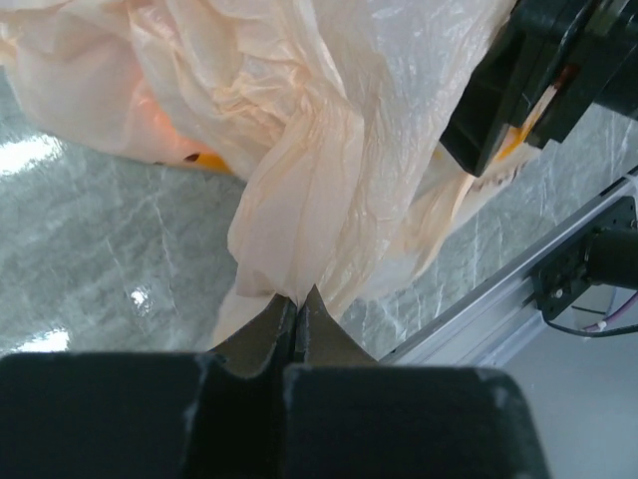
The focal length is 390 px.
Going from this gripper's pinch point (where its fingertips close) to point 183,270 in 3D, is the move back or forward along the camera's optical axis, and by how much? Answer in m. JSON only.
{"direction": "forward", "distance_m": 0.101}

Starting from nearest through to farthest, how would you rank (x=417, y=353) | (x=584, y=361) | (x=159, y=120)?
(x=159, y=120), (x=417, y=353), (x=584, y=361)

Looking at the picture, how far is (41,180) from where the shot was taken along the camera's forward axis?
0.209 metres

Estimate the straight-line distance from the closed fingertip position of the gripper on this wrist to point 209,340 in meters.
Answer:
0.141

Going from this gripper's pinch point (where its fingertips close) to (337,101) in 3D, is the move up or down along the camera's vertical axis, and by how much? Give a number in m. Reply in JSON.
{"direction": "up", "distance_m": 0.071}

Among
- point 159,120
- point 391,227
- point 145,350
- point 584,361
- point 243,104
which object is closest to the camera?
point 391,227

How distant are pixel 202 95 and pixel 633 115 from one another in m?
0.191

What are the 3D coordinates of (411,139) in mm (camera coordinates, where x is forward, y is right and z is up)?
(153, 37, 40)

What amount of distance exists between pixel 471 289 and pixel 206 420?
37.6cm

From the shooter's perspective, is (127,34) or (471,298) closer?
(127,34)

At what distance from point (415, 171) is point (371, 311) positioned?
0.190 meters

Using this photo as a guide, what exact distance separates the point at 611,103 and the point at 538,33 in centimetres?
5.9

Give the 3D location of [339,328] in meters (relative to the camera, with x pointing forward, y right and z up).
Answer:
(0.097, 0.005, -0.022)

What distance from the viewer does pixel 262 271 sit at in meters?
0.141

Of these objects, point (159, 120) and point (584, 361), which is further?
point (584, 361)

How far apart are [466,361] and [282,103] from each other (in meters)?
0.323

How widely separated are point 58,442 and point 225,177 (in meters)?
0.236

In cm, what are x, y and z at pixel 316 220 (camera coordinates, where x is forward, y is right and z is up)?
(13.7, 0.0, 0.8)

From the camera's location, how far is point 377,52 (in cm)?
14.3

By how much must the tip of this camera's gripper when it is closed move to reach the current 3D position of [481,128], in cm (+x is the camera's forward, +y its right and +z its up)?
(3.4, 8.4, 7.1)

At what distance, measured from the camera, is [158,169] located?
0.235m

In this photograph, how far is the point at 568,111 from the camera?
16.2 centimetres

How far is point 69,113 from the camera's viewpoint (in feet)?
0.678

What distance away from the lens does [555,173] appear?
0.417m

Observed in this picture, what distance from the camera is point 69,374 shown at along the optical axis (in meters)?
0.033

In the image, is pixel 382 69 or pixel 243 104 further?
pixel 243 104

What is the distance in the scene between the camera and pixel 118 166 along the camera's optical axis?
22.5 cm
